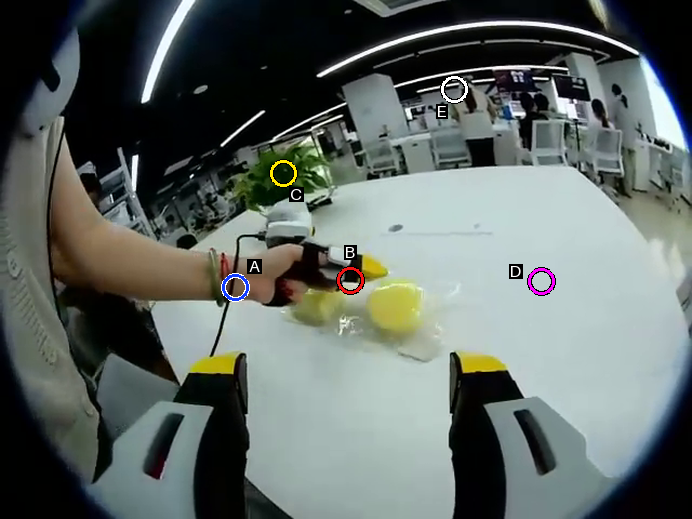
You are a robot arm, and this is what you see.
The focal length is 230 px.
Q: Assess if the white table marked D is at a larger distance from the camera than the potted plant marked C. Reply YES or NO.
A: NO.
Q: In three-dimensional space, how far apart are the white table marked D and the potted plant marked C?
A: 0.792 meters.
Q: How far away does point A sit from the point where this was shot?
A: 0.260 meters.
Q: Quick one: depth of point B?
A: 0.336 meters.
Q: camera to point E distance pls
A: 4.329 meters.
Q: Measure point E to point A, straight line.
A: 6.714 meters.
